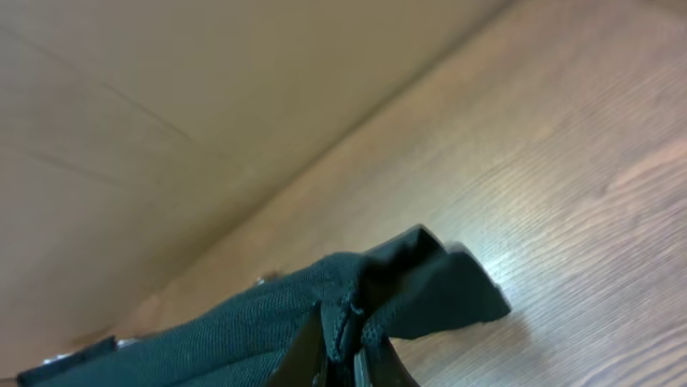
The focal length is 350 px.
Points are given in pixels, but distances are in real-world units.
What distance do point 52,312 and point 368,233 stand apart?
692 millimetres

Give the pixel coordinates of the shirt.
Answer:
(268, 321)

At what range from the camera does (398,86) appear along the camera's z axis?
709 millimetres

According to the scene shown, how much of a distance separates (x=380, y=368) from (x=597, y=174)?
56.5 centimetres

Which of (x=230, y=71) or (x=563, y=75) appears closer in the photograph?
(x=230, y=71)

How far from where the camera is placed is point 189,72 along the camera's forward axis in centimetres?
49.5

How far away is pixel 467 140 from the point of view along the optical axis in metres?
0.613

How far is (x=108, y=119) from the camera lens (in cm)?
49.0

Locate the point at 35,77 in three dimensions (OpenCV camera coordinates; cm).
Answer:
(-36.4, -13.6, 41.3)

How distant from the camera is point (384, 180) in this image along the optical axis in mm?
665

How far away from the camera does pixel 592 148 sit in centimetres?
50.9

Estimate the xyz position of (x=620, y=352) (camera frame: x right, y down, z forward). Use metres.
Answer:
(0.330, 0.188, 0.406)

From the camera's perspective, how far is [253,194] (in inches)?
29.35

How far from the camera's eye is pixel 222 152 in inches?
24.71

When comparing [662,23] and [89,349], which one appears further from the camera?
[89,349]

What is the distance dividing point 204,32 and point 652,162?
2.063ft

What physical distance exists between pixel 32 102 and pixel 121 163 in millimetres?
143

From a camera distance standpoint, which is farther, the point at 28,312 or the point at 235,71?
the point at 28,312
